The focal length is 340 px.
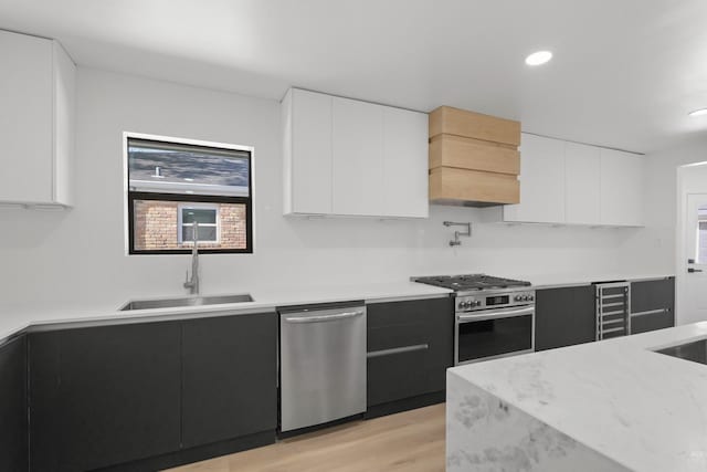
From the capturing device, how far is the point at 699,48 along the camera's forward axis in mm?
1989

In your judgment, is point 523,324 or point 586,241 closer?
point 523,324

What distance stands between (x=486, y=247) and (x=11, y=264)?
12.4ft

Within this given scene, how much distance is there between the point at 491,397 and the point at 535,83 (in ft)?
7.82

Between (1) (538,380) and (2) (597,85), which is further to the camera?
(2) (597,85)

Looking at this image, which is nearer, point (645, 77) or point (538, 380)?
point (538, 380)

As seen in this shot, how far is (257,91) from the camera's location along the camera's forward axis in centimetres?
258

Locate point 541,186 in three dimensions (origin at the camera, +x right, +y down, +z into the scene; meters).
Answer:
(1.93, -0.51, 3.53)

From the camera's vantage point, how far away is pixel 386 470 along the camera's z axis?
1.90 metres

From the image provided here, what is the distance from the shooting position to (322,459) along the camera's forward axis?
1.99 meters

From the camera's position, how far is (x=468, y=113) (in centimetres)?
292

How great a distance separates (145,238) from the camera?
245cm

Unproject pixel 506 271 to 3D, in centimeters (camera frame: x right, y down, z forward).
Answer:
(165, 38, 372)

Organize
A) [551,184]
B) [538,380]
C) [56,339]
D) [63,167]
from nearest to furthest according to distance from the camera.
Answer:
[538,380] → [56,339] → [63,167] → [551,184]

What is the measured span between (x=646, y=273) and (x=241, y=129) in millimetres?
4563

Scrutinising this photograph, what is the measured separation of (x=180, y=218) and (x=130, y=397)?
49.2 inches

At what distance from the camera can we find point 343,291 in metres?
2.58

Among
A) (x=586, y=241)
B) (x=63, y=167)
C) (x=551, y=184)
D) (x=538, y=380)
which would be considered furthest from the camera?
(x=586, y=241)

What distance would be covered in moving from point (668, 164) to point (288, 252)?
15.0 feet

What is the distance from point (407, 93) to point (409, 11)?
92 cm

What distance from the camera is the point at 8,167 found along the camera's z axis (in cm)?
180

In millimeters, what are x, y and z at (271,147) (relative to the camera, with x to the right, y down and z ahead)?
(-653, -701, 2736)

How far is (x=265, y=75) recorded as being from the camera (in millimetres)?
2340
